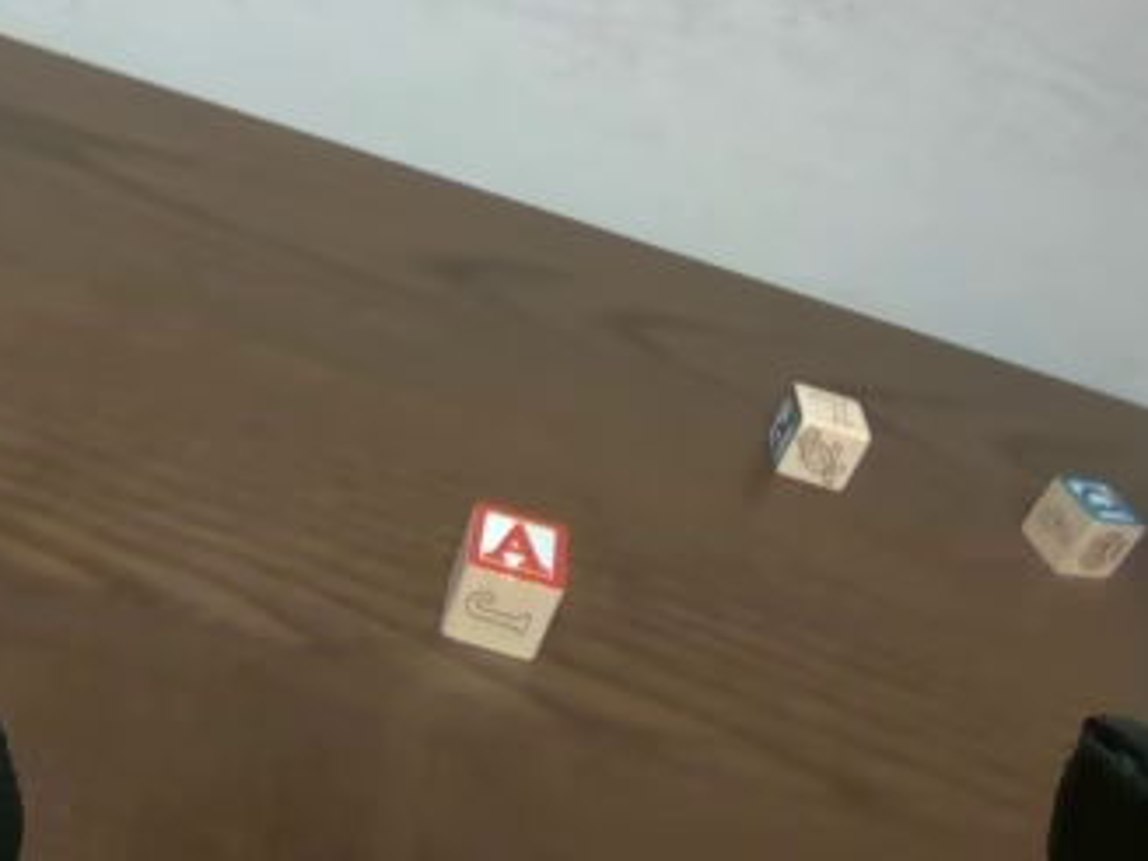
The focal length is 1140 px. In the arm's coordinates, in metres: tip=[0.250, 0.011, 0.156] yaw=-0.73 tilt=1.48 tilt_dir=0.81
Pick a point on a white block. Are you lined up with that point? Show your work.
White block: pixel (1083, 526)
Where the gripper would land if lowered vertically: below the picture
Offset right in the picture ≈ 0.282 m
Offset up in the picture ≈ 0.301 m
Picture right, in the arm's axes = (cos(yaw), sin(yaw)) = (cos(-0.73), sin(-0.73)) = (0.745, -0.667)
Picture up, in the arm's axes = (-sin(yaw), cos(yaw)) = (0.667, 0.745)
Move = offset right * picture right + offset up * picture up = 0.282 * (0.745, -0.667) + 0.301 * (0.667, 0.745) = (0.411, 0.036) m
New position = tip + move = (0.250, 0.011) + (0.411, 0.036) = (0.661, 0.047) m
Distance to move = sqrt(0.411^2 + 0.036^2) = 0.413 m
Lined up (within 0.02 m)? 0.413 >= 0.02, so no
